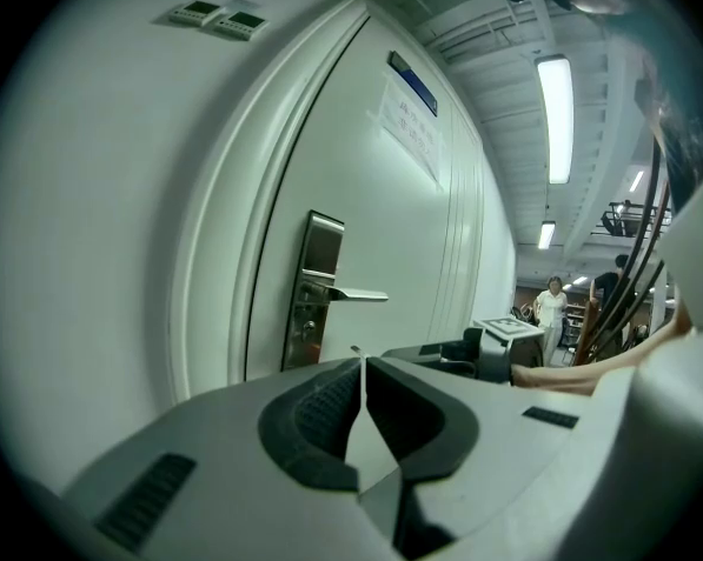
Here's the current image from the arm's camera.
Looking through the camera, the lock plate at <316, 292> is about 29.8 centimeters away.
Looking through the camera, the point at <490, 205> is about 101.4 centimeters away.
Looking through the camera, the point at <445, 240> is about 58.1 centimeters away.
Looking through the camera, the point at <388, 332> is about 44.2 centimeters away.
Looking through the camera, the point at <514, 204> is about 182.2 centimeters away.
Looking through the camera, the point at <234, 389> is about 6.3 centimeters away.
